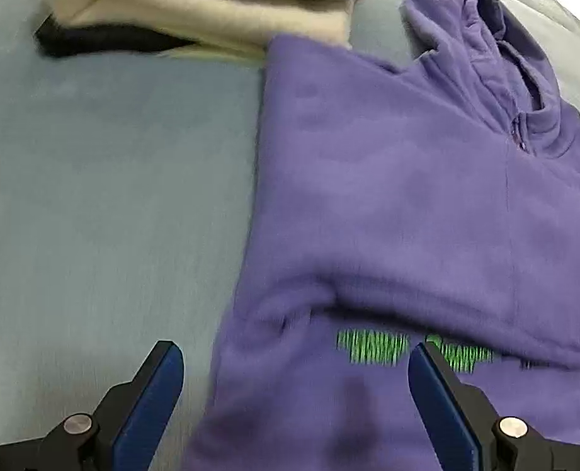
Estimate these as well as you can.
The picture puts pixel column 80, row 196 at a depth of 18.5cm.
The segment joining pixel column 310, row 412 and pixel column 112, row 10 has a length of 31.0cm.
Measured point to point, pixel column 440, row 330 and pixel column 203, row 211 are 13.3cm apart.
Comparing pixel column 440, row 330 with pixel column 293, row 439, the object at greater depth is pixel column 440, row 330.
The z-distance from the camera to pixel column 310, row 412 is 14.3cm.
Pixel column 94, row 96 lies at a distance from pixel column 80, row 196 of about 9.2cm.
